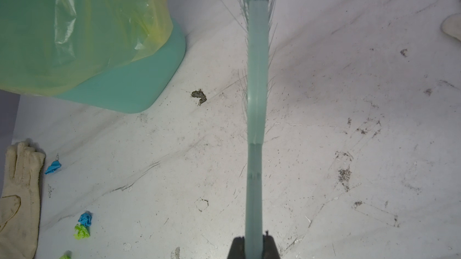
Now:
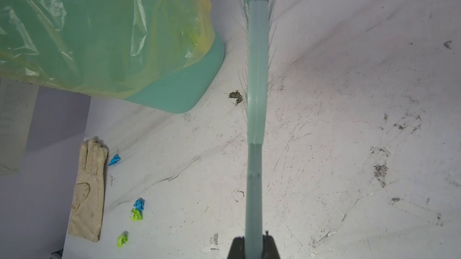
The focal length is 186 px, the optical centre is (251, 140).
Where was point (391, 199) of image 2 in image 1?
[354, 203]
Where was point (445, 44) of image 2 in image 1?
[401, 51]
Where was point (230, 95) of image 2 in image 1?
[192, 94]
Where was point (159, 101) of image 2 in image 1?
[104, 100]
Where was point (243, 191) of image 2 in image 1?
[208, 199]
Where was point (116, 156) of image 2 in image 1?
[55, 162]
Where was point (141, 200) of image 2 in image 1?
[88, 214]
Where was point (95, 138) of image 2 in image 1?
[27, 141]
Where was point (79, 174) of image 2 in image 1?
[6, 185]
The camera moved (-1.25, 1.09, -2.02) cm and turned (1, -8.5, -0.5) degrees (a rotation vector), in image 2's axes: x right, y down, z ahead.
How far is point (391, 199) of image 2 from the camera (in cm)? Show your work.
In image 1: (354, 203)
Lens distortion: small
Without the rotation = (354, 203) rotated by (-1, 8.5, 0.5) degrees = (394, 214)
Disparity in y = 214 - 199 = 15 px
Pixels from centre = 214 - 140 = 74 px
Depth = (focal length * move down - pixels from centre * move ahead) / disparity = (186 * 1.09 - 74 * (-2.02)) / 15 = (202.74 - (-149.48)) / 15 = 352.22 / 15 = 23.5 cm
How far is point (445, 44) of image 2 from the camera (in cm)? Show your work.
In image 1: (401, 51)
Lens distortion: small, but non-square pixels can throw off triangulation
Estimated depth ~ 23.3 cm
